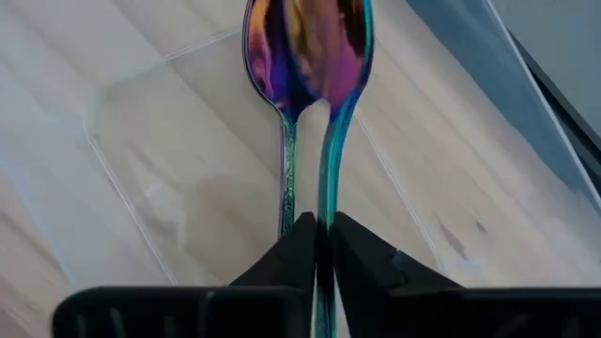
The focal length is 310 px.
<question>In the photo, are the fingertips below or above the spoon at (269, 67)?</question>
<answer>below</answer>
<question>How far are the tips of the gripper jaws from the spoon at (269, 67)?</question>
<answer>6 cm</answer>
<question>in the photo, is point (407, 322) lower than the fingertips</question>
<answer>yes</answer>
